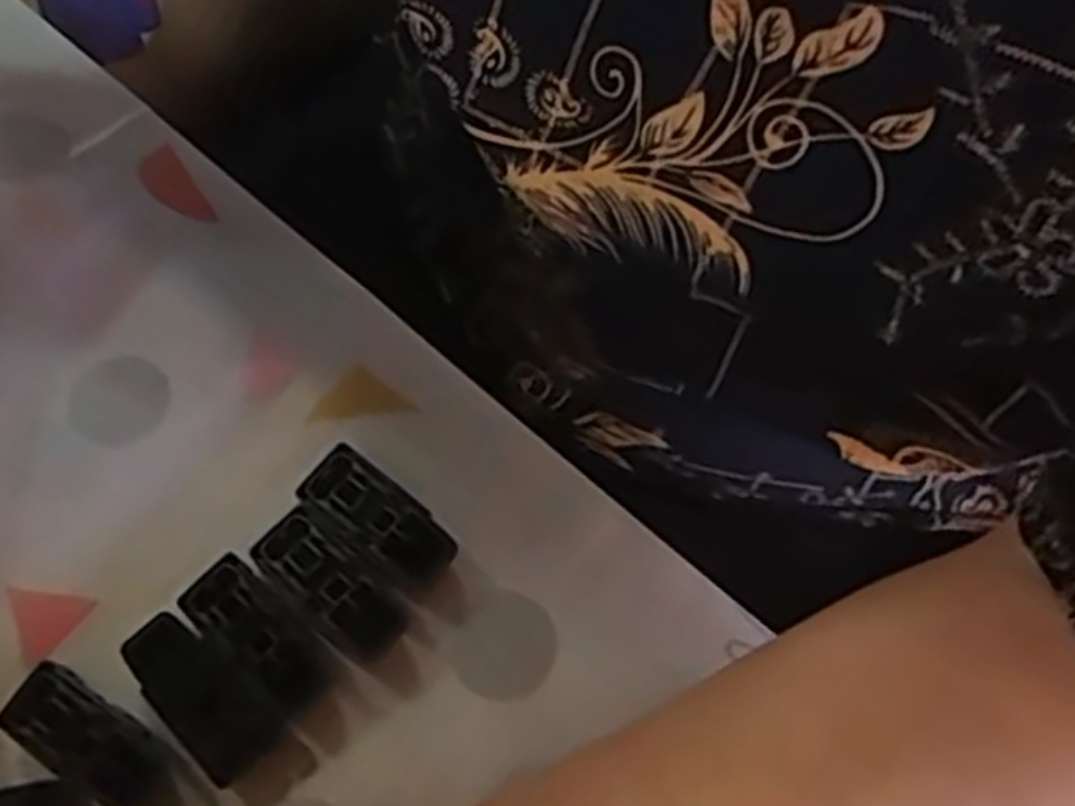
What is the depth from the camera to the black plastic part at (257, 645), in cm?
31.3
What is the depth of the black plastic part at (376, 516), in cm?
32.4
